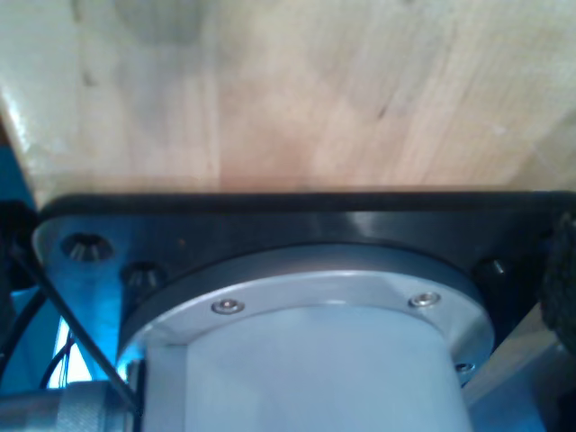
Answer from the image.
depth from camera for the metal flange near (310, 287)
Use m. Roughly is fine.
0.14

What's the distance from my viewpoint to the spot at (152, 38)? Use m. Roughly is fine.
0.09

Less than 0.2 meters from the camera: is that where the spot at (220, 212) is?
yes

